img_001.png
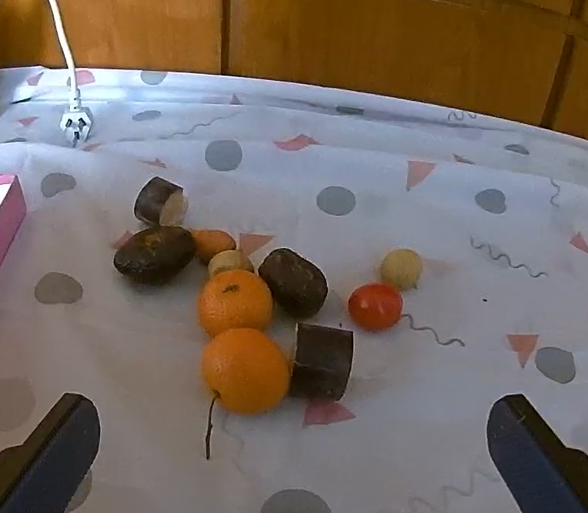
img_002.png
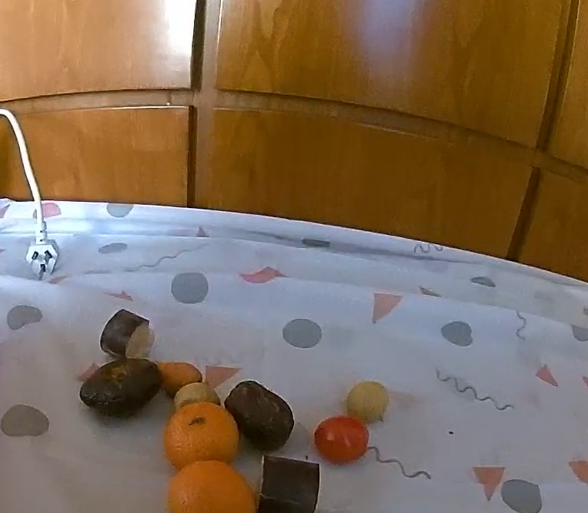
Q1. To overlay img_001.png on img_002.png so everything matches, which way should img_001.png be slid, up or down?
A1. down

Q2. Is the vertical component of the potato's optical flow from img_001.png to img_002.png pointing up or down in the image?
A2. down

